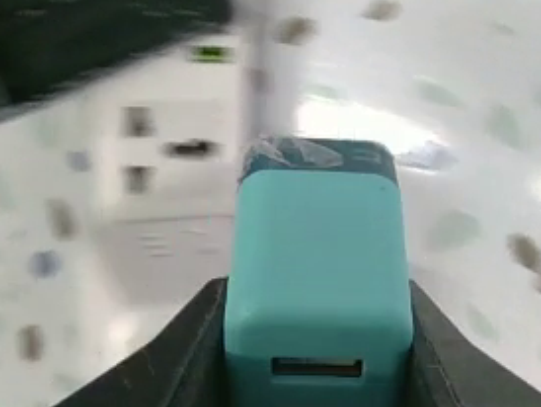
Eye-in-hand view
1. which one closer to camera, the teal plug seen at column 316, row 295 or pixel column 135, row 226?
The teal plug seen at column 316, row 295
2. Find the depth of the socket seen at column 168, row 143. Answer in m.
~0.268 m
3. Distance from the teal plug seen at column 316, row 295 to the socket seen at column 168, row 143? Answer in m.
~0.166 m
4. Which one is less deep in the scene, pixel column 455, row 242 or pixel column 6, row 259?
Pixel column 455, row 242
